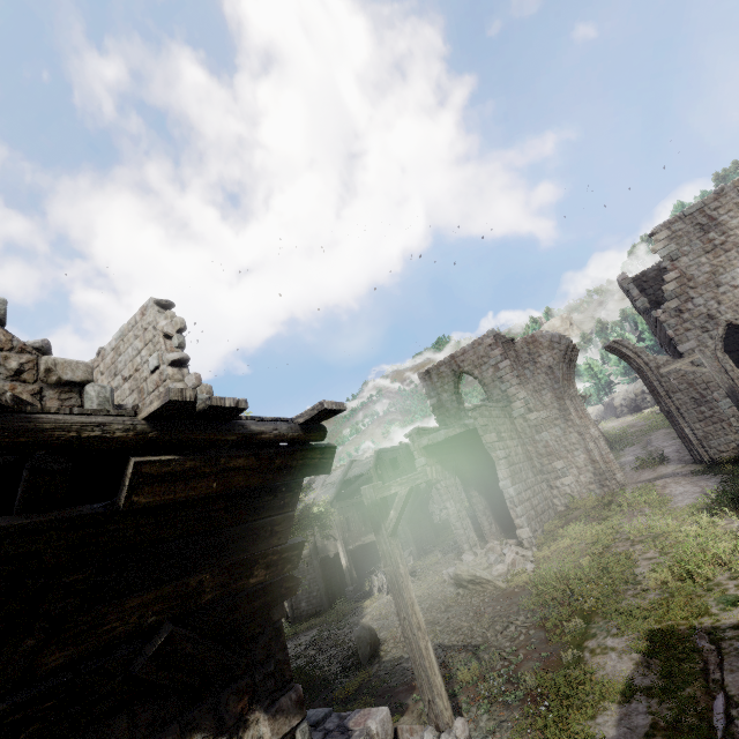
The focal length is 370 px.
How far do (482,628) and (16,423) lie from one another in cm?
1224

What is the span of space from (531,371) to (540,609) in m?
13.8

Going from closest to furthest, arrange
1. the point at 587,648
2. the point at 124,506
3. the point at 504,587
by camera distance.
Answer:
1. the point at 124,506
2. the point at 587,648
3. the point at 504,587

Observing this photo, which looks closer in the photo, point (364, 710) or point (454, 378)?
point (364, 710)

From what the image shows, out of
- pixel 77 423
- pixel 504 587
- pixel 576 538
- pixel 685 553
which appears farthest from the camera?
pixel 576 538

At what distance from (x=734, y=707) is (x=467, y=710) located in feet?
14.7

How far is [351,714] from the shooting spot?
727 centimetres

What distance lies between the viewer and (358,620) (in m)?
17.0

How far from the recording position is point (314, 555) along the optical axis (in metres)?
24.7

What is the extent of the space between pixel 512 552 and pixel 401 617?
1019 centimetres

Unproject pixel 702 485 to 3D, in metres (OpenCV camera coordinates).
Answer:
(12.71, 4.43, 14.09)

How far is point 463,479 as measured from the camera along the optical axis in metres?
20.7

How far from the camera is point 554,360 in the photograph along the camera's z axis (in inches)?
821

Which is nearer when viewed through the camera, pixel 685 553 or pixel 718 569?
pixel 718 569

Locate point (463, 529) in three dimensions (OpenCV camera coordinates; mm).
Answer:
(4553, 7737, 17875)

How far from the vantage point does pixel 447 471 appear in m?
19.5

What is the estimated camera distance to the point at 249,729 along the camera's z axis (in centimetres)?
475

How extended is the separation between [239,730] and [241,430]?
386 cm

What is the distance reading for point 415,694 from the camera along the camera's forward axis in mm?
8742

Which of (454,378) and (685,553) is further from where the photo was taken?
(454,378)

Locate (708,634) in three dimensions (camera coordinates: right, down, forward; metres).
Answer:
(6.24, 4.88, 6.80)

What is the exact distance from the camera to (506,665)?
8.55 metres

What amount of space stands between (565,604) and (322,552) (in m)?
17.9
